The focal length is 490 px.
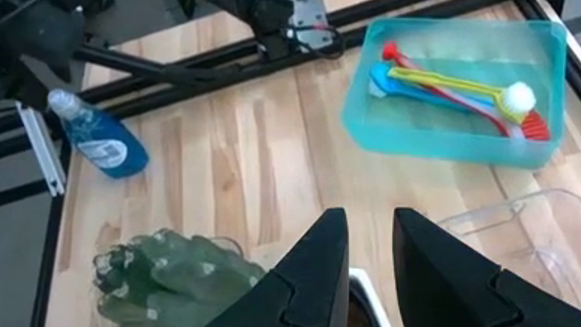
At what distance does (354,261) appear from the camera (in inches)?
22.01

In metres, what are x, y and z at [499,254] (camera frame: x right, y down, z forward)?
(0.226, 0.098, 0.513)

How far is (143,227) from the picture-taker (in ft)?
2.21

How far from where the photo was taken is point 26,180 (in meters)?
2.05

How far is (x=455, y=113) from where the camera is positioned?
62.0 cm

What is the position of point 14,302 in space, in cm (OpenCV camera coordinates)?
(-92.6, 46.6, 173.2)

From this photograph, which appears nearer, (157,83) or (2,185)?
(157,83)

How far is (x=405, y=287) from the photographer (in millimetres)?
95

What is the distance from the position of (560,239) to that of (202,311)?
1.410 ft

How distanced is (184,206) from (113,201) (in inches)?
4.56

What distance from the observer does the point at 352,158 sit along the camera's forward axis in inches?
24.89

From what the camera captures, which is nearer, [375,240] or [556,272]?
[556,272]

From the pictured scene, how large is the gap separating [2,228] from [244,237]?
167.4 cm

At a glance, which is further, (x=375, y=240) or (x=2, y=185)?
(x=2, y=185)

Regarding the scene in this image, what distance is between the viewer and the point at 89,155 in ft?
2.25

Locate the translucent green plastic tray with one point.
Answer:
(470, 132)

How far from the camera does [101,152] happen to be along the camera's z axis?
2.223 feet

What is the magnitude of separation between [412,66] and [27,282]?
1.63 m
